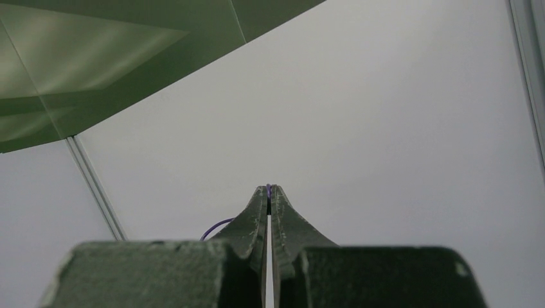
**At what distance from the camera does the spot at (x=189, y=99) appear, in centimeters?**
around 72.1 centimeters

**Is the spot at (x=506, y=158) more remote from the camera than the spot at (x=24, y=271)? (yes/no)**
no

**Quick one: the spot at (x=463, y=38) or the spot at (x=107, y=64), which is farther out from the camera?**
the spot at (x=107, y=64)

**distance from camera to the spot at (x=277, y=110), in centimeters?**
around 62.6 centimeters

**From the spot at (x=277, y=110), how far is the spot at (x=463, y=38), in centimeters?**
around 36.0 centimeters

